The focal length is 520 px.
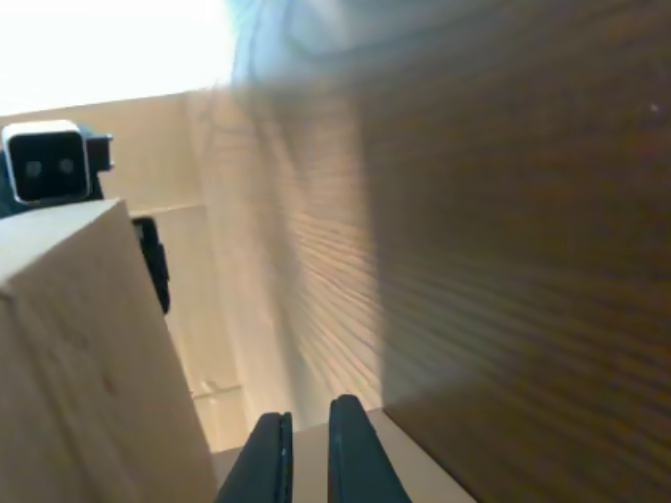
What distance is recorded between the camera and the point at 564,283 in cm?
14.4

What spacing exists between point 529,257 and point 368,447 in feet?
0.32

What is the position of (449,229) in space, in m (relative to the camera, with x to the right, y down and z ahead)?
(0.041, -0.008, 0.192)

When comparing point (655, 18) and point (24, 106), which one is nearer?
point (655, 18)

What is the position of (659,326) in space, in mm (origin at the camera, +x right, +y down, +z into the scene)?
(71, 17, 120)

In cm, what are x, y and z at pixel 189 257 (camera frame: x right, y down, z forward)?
(-29.3, 1.3, 101.6)

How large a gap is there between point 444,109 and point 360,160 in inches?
3.13

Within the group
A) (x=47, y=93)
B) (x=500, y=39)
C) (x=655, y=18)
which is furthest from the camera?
(x=47, y=93)

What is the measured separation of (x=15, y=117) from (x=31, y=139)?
2.444 feet

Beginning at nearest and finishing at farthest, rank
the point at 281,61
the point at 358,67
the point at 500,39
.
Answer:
the point at 500,39
the point at 358,67
the point at 281,61

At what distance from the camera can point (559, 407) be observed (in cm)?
15.5

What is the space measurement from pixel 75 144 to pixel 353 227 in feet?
0.57

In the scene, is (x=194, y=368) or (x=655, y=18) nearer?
(x=655, y=18)

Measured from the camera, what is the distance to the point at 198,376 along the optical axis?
104.8 cm

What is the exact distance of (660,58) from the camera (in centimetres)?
10.8

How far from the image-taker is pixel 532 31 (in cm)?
13.7

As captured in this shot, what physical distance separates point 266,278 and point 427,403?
33.7 centimetres

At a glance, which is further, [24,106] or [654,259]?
[24,106]

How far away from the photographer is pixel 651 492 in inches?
5.13

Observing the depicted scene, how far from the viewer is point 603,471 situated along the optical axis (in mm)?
143

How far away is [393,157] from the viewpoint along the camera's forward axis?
0.22 meters

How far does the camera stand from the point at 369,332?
28.9 centimetres

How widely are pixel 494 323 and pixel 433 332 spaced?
0.144 ft
